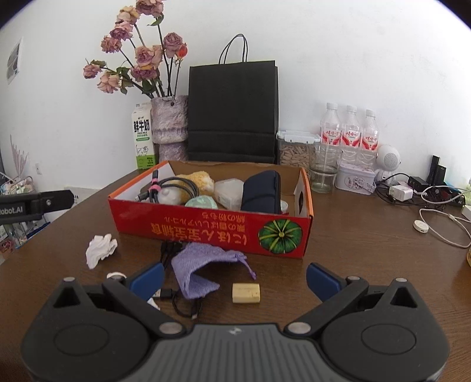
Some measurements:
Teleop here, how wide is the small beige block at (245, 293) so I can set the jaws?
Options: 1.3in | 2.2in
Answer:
1.3in
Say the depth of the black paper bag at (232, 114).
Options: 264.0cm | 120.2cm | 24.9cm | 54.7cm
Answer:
54.7cm
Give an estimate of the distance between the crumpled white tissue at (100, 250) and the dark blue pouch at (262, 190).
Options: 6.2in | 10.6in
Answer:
10.6in
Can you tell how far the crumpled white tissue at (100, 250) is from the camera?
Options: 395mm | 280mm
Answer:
280mm
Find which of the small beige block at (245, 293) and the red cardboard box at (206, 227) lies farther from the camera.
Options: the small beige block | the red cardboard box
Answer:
the red cardboard box
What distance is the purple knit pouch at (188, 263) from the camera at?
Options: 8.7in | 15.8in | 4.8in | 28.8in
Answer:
8.7in
